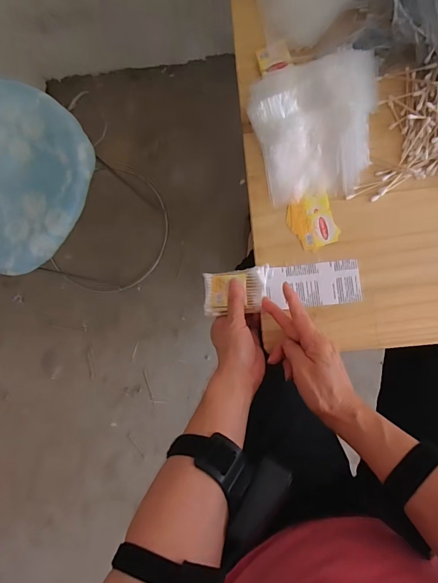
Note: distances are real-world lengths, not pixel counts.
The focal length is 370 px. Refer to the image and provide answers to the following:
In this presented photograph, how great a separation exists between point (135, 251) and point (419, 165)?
0.757 m

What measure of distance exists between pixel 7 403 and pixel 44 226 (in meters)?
0.629

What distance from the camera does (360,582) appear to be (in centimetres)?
29.7

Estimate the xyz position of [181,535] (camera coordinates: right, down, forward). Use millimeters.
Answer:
(-29, 189, 286)

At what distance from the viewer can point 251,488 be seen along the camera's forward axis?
1.067 ft

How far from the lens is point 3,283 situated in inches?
38.57

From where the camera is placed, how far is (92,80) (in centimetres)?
98.5

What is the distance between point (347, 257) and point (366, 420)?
7.72 inches

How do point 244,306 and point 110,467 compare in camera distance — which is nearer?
point 244,306

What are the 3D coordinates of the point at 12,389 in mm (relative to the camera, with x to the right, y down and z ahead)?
(-537, 255, 986)

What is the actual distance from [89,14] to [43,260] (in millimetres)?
571

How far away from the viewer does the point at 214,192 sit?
93.4cm

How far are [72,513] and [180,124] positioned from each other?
40.65 inches

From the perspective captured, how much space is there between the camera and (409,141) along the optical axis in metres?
0.433

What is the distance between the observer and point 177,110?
0.963 meters

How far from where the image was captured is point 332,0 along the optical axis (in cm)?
42.4

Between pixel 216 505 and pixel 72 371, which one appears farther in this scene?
pixel 72 371

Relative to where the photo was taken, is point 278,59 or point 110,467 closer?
point 278,59

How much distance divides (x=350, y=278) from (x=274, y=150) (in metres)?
0.180

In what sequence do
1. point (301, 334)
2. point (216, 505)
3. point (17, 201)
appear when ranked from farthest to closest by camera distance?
point (17, 201)
point (301, 334)
point (216, 505)

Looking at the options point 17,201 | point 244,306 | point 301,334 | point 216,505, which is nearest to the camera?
point 216,505

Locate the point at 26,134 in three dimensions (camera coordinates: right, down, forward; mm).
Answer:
(-296, -243, 581)

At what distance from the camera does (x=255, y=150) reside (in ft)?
1.517
